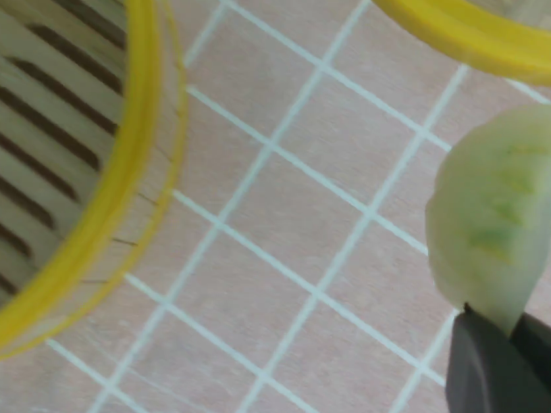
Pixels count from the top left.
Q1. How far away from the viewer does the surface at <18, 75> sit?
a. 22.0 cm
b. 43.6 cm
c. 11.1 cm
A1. a

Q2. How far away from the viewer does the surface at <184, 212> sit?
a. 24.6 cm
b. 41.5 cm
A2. a

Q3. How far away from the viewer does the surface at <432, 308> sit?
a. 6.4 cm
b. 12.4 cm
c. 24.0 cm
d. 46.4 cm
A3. c

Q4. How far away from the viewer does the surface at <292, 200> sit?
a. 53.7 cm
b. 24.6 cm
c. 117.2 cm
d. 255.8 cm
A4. b

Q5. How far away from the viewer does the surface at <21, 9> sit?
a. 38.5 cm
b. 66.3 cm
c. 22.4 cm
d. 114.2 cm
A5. c

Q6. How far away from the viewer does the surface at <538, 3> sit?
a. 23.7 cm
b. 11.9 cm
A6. a

